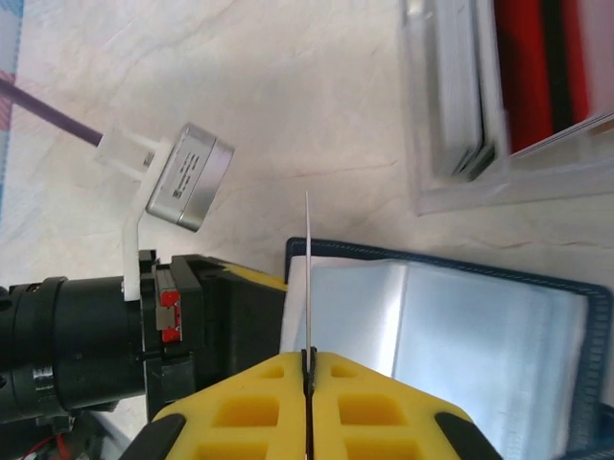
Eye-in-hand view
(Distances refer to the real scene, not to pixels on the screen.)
From the spot at pixel <271, 212> to the spot at pixel <325, 372> it is 18.1 cm.
Comparing the spot at pixel <325, 372> with the spot at pixel <193, 333>, the nearer to the camera is the spot at pixel <325, 372>.
The camera sees the spot at pixel <473, 368> at a depth of 17.7 cm.
